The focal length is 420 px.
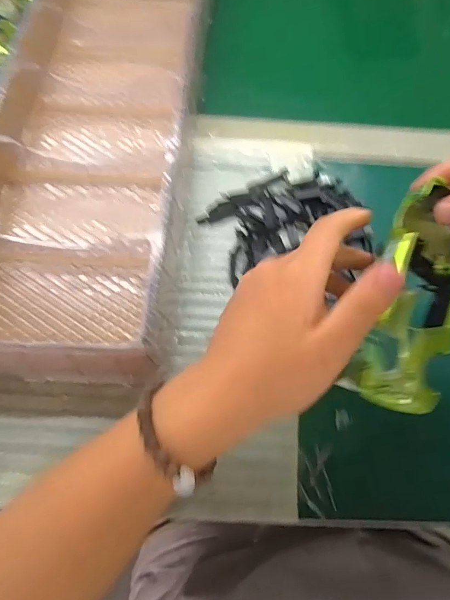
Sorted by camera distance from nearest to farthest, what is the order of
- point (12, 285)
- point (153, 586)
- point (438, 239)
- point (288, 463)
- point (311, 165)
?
point (438, 239) → point (288, 463) → point (12, 285) → point (311, 165) → point (153, 586)

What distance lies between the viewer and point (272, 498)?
29.1cm

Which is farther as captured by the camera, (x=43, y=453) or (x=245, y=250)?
(x=245, y=250)

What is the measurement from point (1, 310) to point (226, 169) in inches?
8.41

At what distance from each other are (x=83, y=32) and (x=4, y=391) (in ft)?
1.134

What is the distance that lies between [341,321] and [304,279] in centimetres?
2.8

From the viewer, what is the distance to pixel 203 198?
1.187 feet

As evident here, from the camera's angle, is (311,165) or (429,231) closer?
(429,231)

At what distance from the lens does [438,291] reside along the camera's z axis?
25.3cm

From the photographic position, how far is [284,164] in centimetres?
37.9

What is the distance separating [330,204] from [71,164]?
227 mm

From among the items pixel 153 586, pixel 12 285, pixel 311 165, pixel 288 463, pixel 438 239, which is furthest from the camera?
pixel 153 586

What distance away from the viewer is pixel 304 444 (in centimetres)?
30.2

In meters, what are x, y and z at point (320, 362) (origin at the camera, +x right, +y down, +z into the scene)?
(0.047, 0.030, 0.204)

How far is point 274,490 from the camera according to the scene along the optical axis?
0.960 feet

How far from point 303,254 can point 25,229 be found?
242 millimetres

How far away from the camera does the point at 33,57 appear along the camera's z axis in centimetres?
38.4

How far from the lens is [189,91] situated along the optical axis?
1.195ft

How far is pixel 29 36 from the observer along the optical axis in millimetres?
377

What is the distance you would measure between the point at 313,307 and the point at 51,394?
0.209 metres

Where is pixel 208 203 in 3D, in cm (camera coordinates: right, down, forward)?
(-1.3, -8.5, 36.1)

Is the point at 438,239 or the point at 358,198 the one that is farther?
the point at 358,198

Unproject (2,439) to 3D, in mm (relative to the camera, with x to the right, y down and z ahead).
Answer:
(-150, 93, 311)
